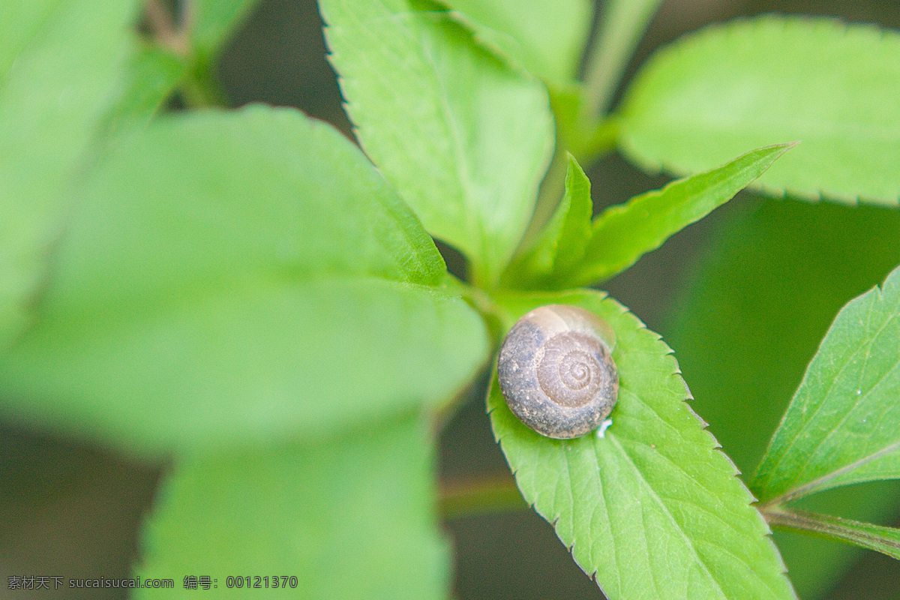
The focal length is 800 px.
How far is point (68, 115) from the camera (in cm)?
7.0
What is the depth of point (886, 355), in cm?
7.4
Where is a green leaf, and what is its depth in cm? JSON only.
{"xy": [661, 216], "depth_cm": 7.2}
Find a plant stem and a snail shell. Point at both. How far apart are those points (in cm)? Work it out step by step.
Plant stem: at (480, 496), depth ≈ 10.2 cm
Snail shell: at (559, 370), depth ≈ 7.4 cm
Difference across the image ≈ 1.9 cm
Depth difference = 10.2 - 7.4 = 2.8 cm
Straight-line distance = √(difference across the image² + depth difference²) = √(1.9² + 2.8²) = 3.4 cm
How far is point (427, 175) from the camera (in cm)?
8.0
